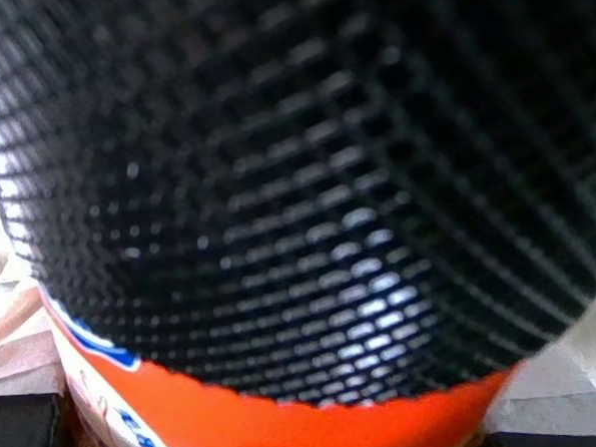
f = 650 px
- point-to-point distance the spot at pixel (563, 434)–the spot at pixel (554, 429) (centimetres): 0.1
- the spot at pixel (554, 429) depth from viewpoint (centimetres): 8.7
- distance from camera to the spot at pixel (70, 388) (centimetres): 8.3
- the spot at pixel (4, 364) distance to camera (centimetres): 8.3
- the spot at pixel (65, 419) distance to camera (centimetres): 8.2
